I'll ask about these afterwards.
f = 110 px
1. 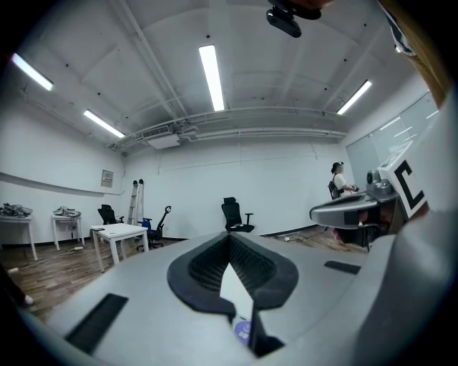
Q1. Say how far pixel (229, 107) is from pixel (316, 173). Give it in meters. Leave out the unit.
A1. 3.17

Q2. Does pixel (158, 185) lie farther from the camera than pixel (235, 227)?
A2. yes

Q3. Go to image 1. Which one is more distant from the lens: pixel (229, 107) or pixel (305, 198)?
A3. pixel (305, 198)

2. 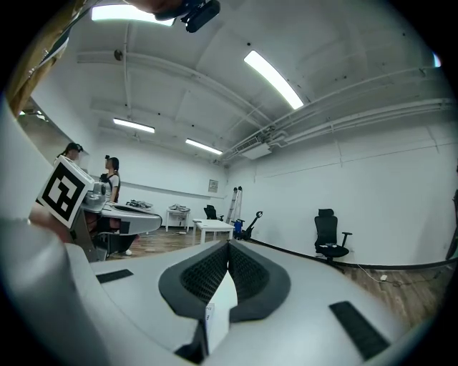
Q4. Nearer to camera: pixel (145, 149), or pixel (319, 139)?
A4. pixel (319, 139)

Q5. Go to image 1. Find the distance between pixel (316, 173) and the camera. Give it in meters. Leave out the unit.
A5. 2.83

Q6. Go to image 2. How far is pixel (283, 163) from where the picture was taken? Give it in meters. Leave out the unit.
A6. 2.96

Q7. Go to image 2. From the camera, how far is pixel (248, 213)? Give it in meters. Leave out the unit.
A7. 3.69

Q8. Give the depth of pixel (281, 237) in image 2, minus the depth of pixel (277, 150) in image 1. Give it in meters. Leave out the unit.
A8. -0.52

